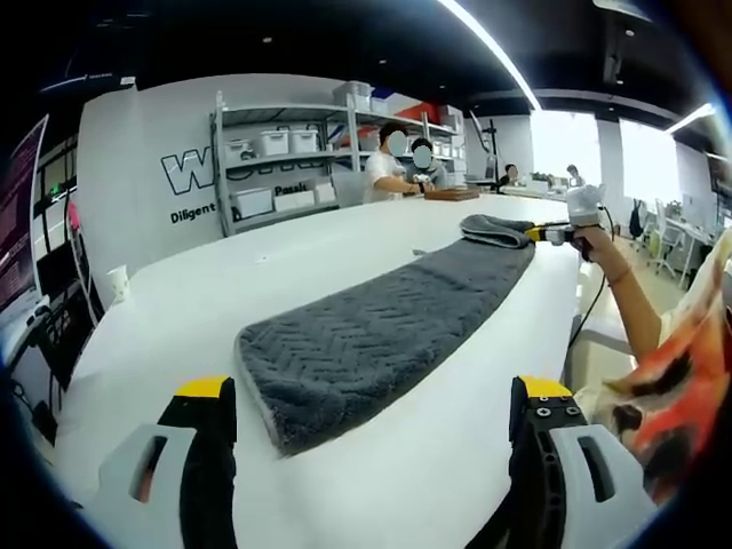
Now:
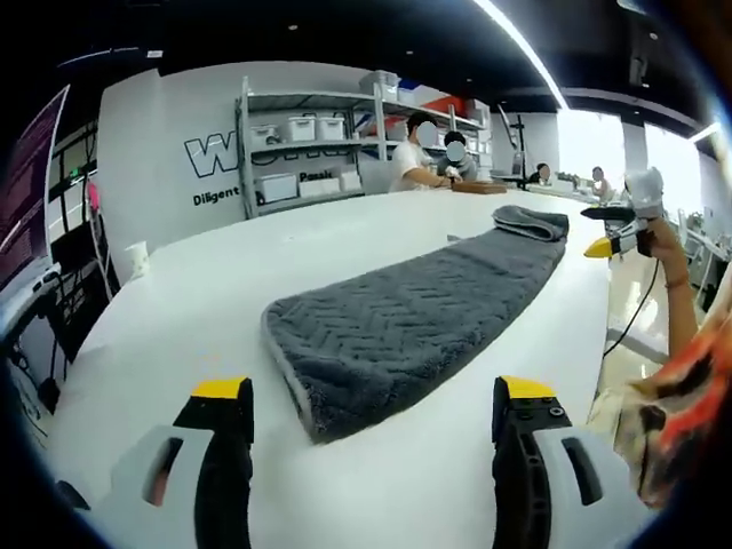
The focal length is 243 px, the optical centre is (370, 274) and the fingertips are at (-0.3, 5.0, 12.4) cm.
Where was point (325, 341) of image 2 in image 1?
[289, 364]
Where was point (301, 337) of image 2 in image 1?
[269, 361]
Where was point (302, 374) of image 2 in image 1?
[267, 396]
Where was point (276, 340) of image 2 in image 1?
[246, 365]
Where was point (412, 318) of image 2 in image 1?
[368, 339]
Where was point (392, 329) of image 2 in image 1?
[349, 351]
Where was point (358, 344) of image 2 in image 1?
[319, 366]
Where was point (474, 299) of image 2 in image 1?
[430, 317]
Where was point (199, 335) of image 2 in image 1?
[180, 360]
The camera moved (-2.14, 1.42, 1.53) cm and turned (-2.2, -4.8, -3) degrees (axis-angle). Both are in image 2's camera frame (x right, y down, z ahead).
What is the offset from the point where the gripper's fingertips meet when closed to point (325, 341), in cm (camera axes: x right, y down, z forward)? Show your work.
In image 1: (289, 364)
Lens distortion: too large to triangulate
Depth ≈ 18.0 cm
Right of the camera ≈ -3.5 cm
Down from the camera ≈ 5.2 cm
From the fingertips = (right, down, depth) − fingertips = (-3.5, 5.2, 18.0) − (-0.3, 5.0, 12.4) = (-3.2, 0.2, 5.6) cm
Between the fingers? no
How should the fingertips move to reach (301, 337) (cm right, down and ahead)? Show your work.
In image 1: (269, 361)
Lens distortion: too large to triangulate
Depth ≈ 18.6 cm
Right of the camera ≈ -5.6 cm
Down from the camera ≈ 5.1 cm
From the fingertips = (right, down, depth) − fingertips = (-5.6, 5.1, 18.6) − (-0.3, 5.0, 12.4) = (-5.3, 0.1, 6.2) cm
Between the fingers? no
